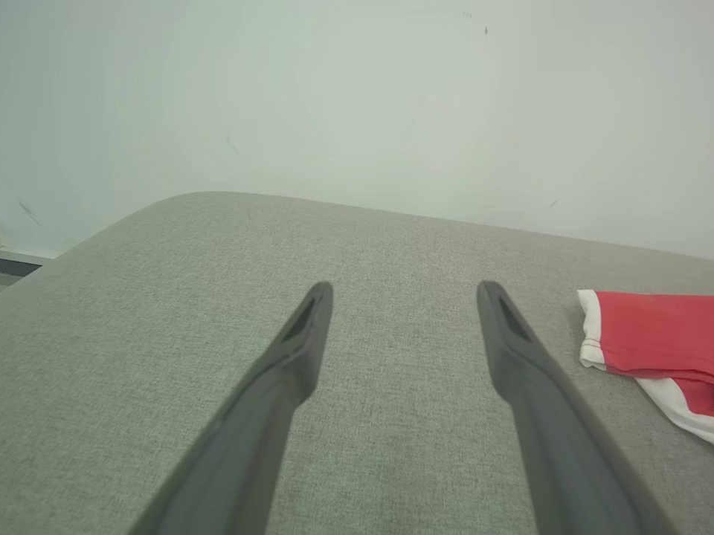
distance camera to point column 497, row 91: 54.6 centimetres
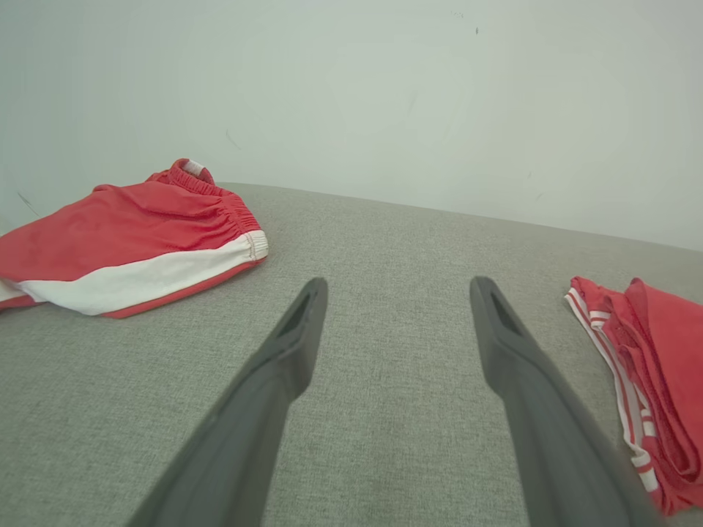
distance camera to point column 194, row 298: 28.4 centimetres
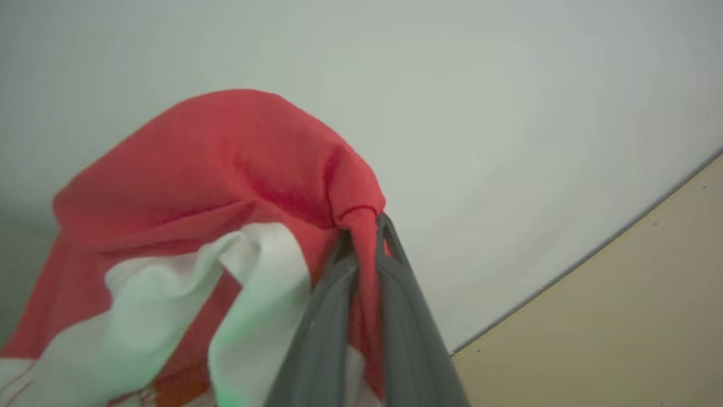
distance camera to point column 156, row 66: 35.6 centimetres
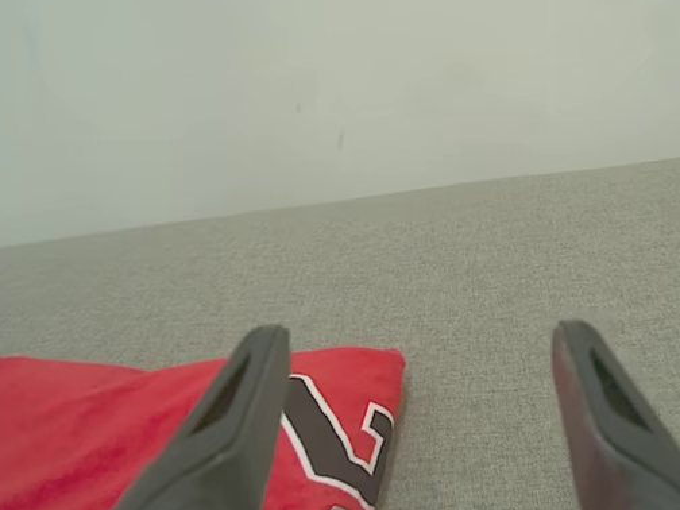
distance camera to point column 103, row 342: 36.5 centimetres
